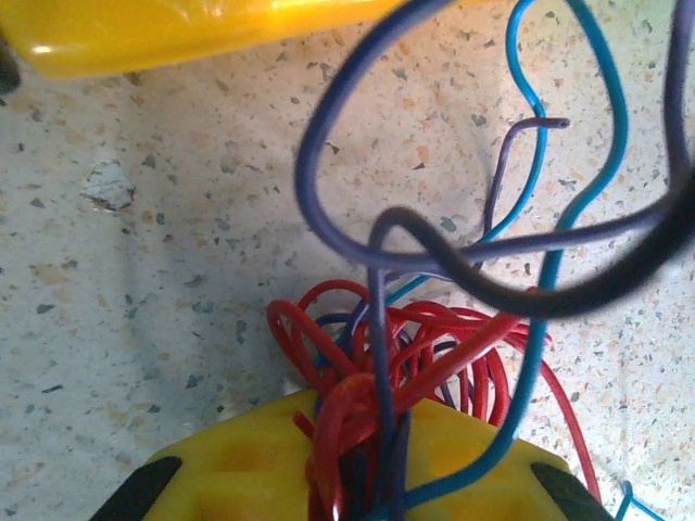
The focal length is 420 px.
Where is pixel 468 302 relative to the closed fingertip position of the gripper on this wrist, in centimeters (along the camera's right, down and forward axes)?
(3.0, -2.3, 1.6)

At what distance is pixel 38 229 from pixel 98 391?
0.104 ft

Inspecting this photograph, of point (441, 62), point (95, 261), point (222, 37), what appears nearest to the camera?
point (222, 37)

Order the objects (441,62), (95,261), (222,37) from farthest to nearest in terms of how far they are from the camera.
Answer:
(441,62) → (95,261) → (222,37)

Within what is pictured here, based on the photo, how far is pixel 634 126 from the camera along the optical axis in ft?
0.40

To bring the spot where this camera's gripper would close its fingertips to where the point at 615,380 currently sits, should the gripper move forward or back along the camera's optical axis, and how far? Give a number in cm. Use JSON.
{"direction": "forward", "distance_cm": 4.4}

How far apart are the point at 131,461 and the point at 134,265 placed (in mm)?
40

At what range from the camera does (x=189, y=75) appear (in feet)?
0.25

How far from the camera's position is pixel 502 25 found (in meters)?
0.10

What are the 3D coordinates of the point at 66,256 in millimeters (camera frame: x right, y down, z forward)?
(-50, -1, 74)

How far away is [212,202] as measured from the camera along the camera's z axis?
8.2cm

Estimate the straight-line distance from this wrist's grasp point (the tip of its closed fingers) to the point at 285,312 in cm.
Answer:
3.0

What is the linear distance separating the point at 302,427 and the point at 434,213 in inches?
2.24

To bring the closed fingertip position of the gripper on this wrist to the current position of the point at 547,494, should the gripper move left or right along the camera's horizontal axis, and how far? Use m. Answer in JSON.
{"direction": "right", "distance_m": 0.025}

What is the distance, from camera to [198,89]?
78mm

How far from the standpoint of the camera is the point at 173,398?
85 millimetres

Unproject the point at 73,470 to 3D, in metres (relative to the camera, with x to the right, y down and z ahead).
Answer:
(-0.052, 0.040, 0.080)

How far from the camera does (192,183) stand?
8.0 cm

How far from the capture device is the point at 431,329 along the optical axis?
94mm

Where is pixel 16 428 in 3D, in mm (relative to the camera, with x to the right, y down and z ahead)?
(-59, 30, 75)

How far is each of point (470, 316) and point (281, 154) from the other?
0.196ft

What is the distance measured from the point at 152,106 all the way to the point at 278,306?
0.142 ft

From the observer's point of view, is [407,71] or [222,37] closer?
[222,37]

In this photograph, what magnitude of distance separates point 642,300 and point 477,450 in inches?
4.02

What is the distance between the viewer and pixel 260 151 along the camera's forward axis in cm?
8.4

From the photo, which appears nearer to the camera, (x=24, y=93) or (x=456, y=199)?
(x=24, y=93)
